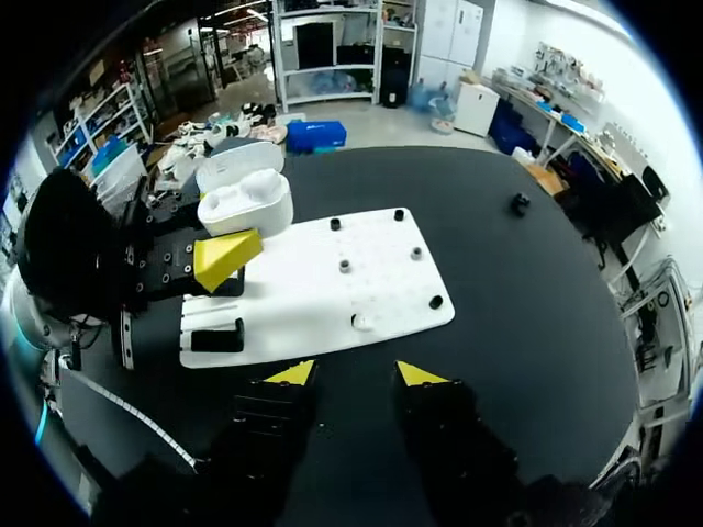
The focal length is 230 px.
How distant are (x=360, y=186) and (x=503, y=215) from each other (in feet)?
0.770

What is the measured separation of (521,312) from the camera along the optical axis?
0.228 metres

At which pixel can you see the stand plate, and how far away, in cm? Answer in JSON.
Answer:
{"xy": [331, 280], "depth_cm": 23.9}

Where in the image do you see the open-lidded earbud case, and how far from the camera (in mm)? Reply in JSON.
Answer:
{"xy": [247, 204], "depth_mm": 97}

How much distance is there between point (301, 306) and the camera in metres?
0.223

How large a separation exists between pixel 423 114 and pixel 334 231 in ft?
9.765

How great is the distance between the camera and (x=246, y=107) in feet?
3.016

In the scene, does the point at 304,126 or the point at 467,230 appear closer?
the point at 467,230

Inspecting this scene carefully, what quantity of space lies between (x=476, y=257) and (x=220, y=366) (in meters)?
0.320

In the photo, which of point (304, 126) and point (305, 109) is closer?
point (304, 126)

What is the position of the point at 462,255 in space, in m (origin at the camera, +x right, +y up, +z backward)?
(0.133, 0.026, -0.268)

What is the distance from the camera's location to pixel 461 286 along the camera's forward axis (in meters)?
0.246

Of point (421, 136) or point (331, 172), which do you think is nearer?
point (331, 172)

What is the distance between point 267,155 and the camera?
0.334 feet

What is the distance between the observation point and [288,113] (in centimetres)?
229.6

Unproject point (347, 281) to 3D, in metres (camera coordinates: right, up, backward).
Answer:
(-0.009, -0.006, -0.238)

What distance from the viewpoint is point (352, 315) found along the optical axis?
0.719 ft

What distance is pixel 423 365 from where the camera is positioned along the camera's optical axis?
20.3 cm

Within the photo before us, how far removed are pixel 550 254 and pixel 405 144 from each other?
197.0 centimetres
